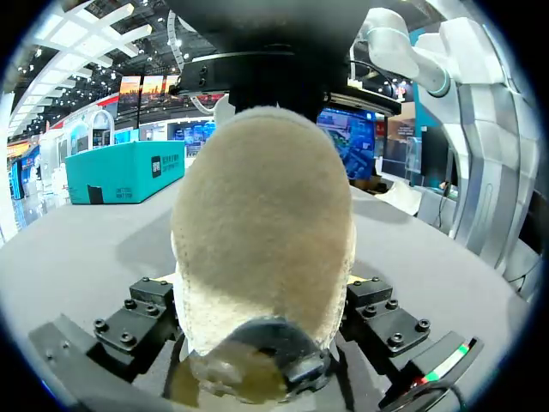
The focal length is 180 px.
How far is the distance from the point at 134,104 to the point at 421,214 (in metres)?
6.577

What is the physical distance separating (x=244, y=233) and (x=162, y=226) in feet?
0.842

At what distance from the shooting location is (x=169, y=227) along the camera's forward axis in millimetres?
246

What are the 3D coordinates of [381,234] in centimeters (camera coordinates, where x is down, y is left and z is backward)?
(4.5, -17.3, -23.9)

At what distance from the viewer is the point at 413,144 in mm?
1706

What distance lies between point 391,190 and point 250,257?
225.8 cm

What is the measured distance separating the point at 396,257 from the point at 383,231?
0.079m

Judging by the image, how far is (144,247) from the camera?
0.609 ft

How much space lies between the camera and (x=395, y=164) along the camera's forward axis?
356.4 centimetres

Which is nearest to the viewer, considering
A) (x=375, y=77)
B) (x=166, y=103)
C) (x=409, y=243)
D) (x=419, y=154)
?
(x=409, y=243)

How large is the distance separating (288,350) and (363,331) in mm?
31

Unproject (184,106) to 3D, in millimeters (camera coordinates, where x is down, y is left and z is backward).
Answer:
(-2806, 2394, -4213)

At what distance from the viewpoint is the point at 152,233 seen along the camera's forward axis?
0.721 feet

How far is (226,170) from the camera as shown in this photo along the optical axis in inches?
1.83

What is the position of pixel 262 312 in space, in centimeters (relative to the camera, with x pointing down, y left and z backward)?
(3.0, 0.2, -4.5)

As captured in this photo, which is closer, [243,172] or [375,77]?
[243,172]

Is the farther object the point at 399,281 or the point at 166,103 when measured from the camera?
the point at 166,103

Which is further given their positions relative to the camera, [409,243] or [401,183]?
[401,183]

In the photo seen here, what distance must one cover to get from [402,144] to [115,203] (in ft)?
15.940

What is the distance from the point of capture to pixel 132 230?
0.221 metres

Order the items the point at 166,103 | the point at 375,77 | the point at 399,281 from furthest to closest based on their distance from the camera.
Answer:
the point at 166,103 → the point at 375,77 → the point at 399,281

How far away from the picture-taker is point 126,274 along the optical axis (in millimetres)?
134

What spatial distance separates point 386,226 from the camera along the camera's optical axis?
26.9 cm
